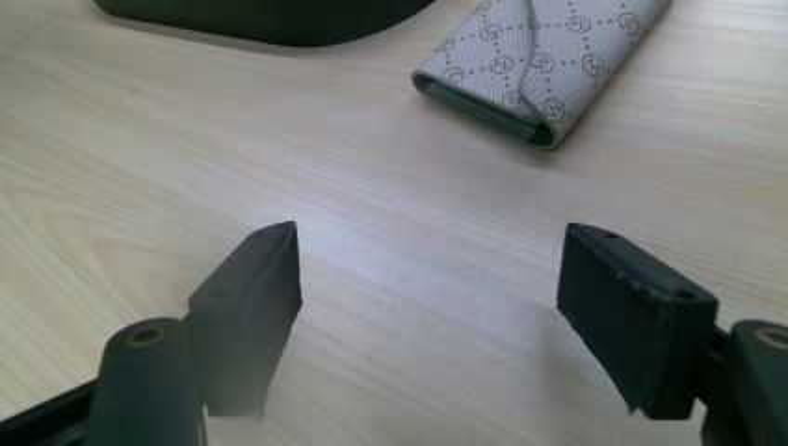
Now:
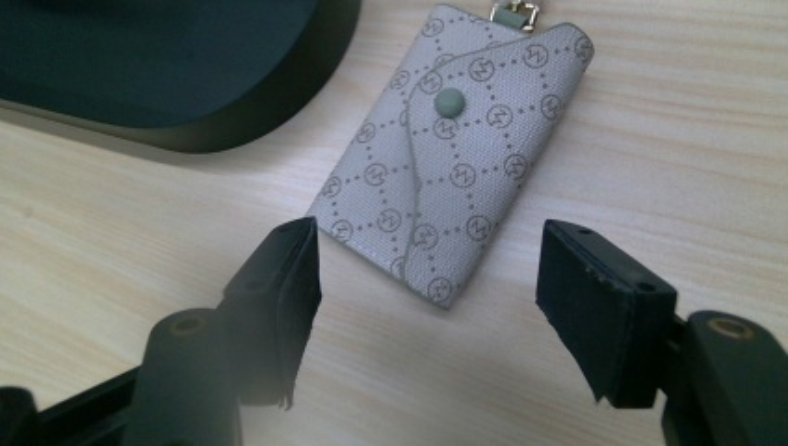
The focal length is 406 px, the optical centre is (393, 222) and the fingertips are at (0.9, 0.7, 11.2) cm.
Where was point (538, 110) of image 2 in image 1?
out of view
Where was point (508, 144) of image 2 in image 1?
[622, 3]
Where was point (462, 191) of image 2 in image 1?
[578, 34]
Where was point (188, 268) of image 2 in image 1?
[281, 130]
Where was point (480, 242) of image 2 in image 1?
[593, 79]
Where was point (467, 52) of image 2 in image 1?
out of view
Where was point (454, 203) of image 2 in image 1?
[570, 42]
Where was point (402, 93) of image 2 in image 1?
out of view
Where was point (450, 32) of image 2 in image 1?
out of view
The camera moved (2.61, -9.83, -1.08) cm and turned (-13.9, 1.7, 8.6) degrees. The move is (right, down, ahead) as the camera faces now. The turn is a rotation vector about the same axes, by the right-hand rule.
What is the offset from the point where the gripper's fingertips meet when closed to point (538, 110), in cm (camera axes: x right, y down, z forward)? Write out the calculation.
In image 1: out of view, so can't triangulate
Depth ≈ 13.5 cm
Right of the camera = (x - centre x) · depth / focal length = (538 - 393) · 13.5 / 406 = 4.8 cm
Down from the camera = (y - centre y) · depth / focal length = (110 - 222) · 13.5 / 406 = -3.7 cm
From the fingertips = (right, down, depth) - fingertips = (4.8, -3.7, 13.5) - (0.9, 0.7, 11.2) = (3.9, -4.4, 2.3) cm
Is that point where the fingertips would close? no
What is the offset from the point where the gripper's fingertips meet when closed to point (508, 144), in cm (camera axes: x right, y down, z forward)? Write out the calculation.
In image 1: (622, 3)
Lens distortion: small
Without the rotation = (622, 3) rotated by (13.9, -1.7, -8.6) degrees = (600, -181)
Disparity in y = -181 - 144 = -325 px
Pixels from centre = -181 - 222 = -403 px
Depth = (focal length · move down - pixels from centre · move ahead) / disparity = (406 · (-9.83) - (-403) · (-1.08)) / (-325) = (-3990.98 - 435.24) / (-325) = -4426.22 / (-325) = 13.6 cm
Right of the camera = (x - centre x) · depth / focal length = (508 - 393) · 13.6 / 406 = 3.9 cm
Down from the camera = (y - centre y) · depth / focal length = (144 - 222) · 13.6 / 406 = -2.6 cm
From the fingertips = (right, down, depth) - fingertips = (3.9, -2.6, 13.6) - (0.9, 0.7, 11.2) = (3.0, -3.3, 2.4) cm
Is that point where the fingertips would close? no
